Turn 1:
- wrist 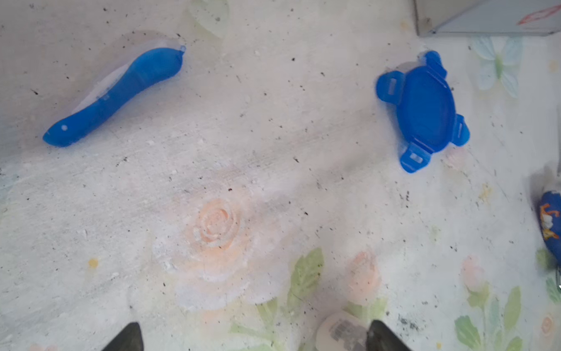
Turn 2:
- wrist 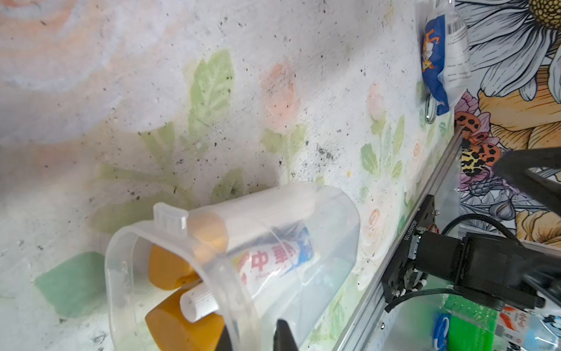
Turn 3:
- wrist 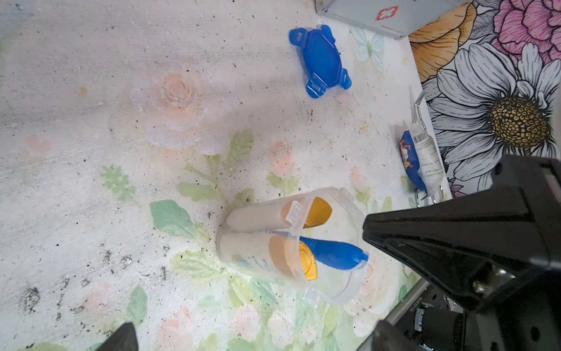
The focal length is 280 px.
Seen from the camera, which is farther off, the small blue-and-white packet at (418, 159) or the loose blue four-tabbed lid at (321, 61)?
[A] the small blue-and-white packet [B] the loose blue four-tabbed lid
[A]
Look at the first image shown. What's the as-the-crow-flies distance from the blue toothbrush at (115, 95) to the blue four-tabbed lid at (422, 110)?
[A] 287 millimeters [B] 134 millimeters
[A]
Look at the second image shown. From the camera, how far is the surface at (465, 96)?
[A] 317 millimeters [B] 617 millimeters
[B]
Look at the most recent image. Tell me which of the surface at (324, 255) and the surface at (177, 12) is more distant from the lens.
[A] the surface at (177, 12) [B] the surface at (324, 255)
[A]
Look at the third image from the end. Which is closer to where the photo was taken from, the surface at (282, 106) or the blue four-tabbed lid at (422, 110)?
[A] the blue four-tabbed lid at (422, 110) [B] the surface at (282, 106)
[B]
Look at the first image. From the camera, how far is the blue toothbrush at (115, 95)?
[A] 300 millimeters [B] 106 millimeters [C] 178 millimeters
[C]
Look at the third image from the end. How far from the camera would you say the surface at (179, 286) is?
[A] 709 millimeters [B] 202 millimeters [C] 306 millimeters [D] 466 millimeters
[B]
